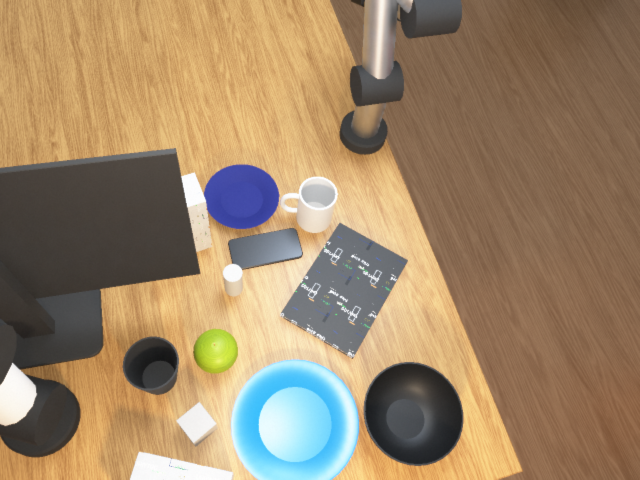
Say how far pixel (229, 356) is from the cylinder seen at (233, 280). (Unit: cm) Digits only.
14.0

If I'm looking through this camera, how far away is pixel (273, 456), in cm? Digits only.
105.3

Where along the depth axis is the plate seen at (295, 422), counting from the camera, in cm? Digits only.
108.3

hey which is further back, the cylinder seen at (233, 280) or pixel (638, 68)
pixel (638, 68)

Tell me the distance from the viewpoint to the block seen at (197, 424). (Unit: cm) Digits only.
102.3

